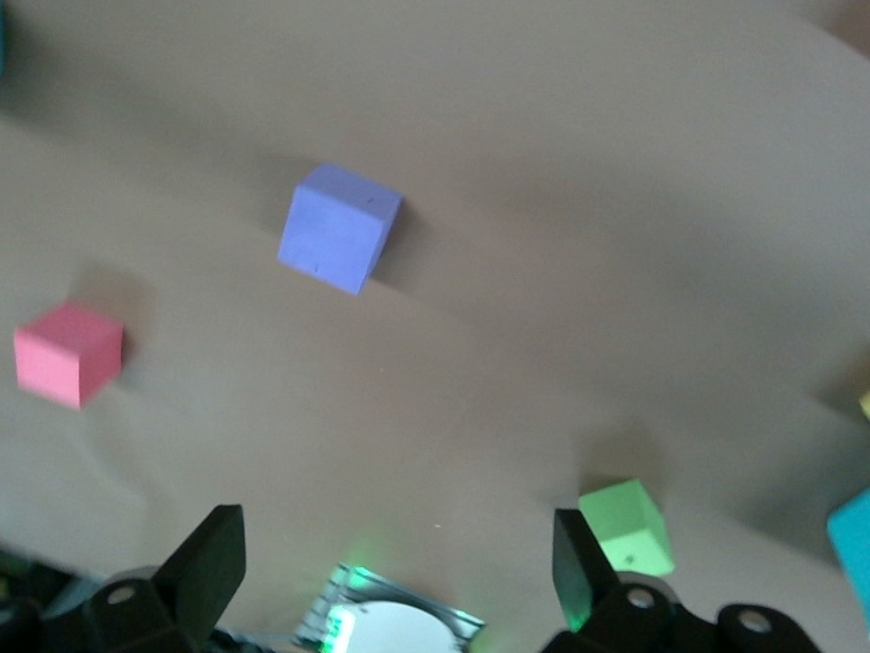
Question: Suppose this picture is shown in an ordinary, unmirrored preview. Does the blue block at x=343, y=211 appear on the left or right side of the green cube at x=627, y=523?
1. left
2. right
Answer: 1.

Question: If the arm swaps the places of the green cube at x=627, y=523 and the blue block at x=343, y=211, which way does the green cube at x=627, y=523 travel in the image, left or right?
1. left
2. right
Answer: 1.

